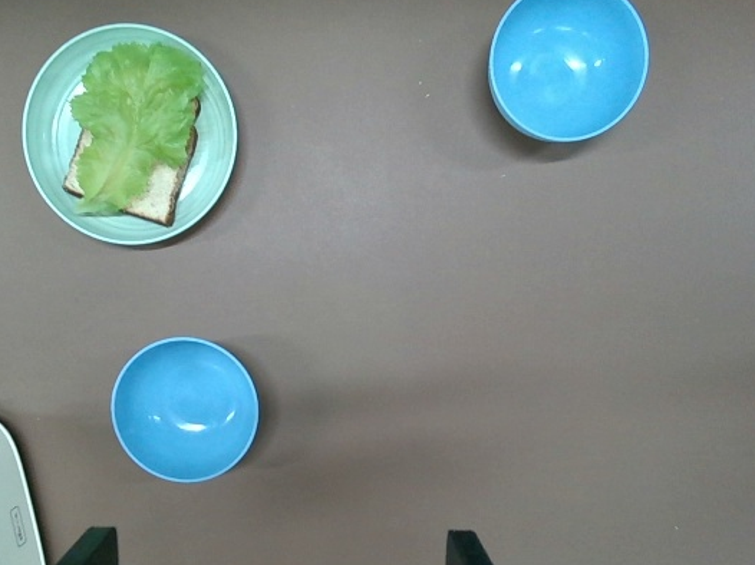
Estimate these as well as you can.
What's the minimum gripper opening that fits around the green bowl located at <49, 125> in m? Return JSON. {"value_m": 0.200}
